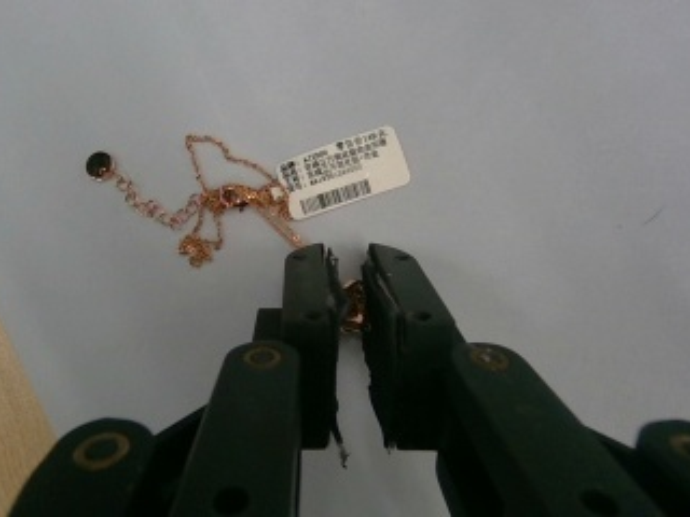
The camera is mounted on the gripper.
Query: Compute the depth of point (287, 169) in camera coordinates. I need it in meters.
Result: Roughly 0.113 m.
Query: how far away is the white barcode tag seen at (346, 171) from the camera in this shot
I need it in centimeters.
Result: Somewhere near 11.4 cm.
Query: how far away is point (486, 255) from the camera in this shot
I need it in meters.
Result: Estimated at 0.116 m.
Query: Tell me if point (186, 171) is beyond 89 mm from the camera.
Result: yes
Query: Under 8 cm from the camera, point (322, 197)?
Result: no
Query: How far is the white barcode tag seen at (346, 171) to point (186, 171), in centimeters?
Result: About 3.9 cm, straight-line.
